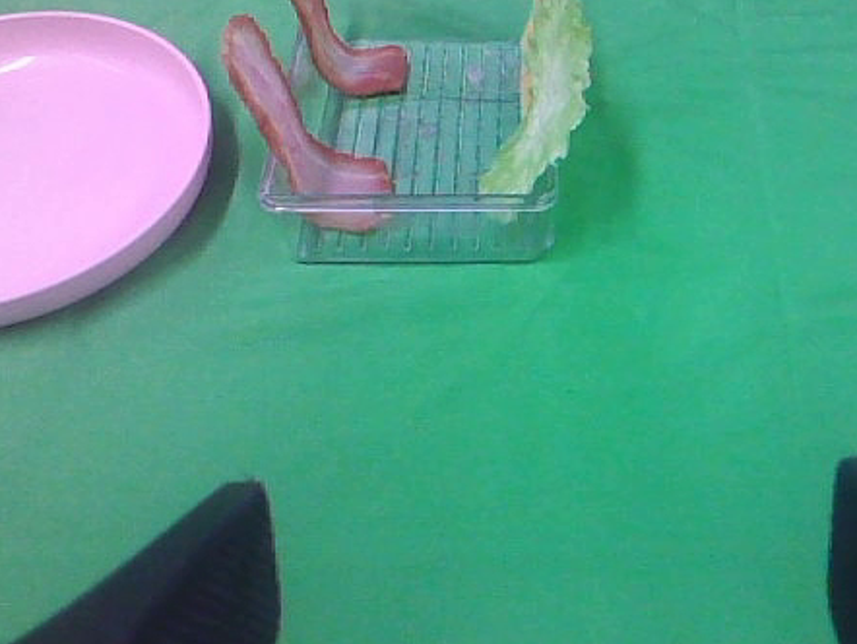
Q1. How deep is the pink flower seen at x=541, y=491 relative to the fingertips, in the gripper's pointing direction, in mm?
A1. Not visible.

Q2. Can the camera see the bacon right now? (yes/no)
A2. Yes.

